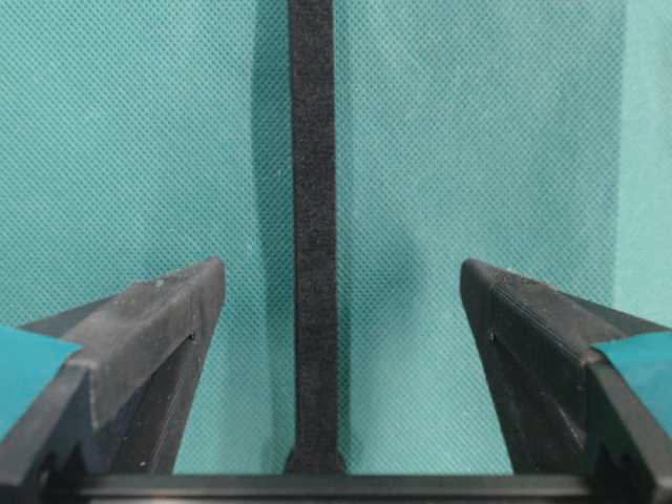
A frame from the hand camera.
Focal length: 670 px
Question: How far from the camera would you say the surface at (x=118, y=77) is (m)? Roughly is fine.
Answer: It's roughly 0.17 metres from the lens.

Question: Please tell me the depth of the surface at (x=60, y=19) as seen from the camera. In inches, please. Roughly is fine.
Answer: 7 inches.

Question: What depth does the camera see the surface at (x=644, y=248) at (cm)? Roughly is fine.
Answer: About 18 centimetres.

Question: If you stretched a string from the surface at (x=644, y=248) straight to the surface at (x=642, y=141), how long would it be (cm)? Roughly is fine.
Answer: 3 centimetres or so.

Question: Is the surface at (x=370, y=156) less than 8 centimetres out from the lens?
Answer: Nope

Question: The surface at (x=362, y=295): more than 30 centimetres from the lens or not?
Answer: Nope

